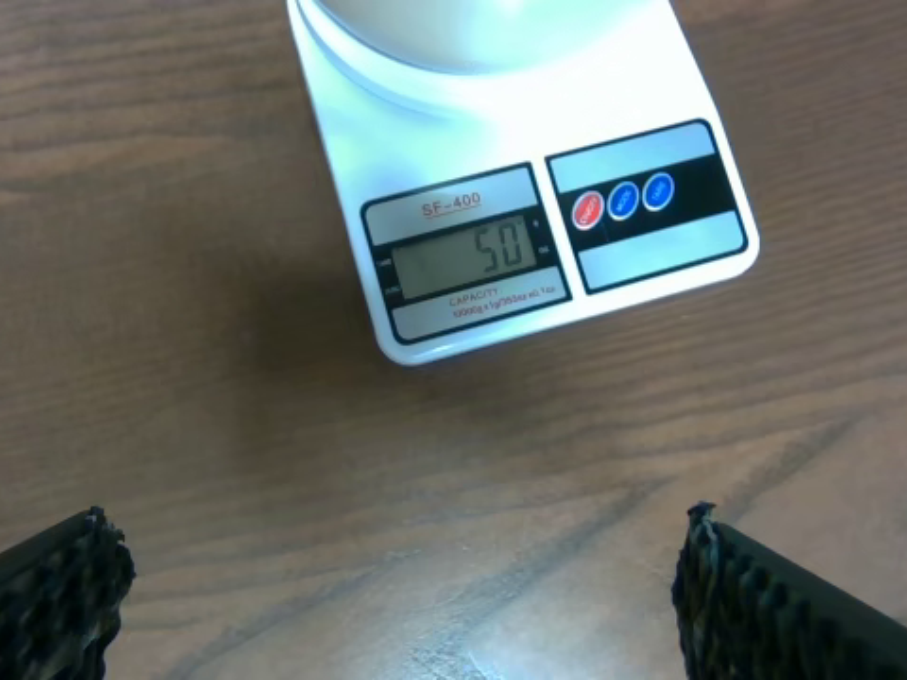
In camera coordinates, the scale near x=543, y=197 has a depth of 9in.
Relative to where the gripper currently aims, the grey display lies 1in right and 0in up.
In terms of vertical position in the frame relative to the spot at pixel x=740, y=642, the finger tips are further up.
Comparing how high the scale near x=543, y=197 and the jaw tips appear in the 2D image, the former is higher.
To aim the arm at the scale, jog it 2in right and 1in up.
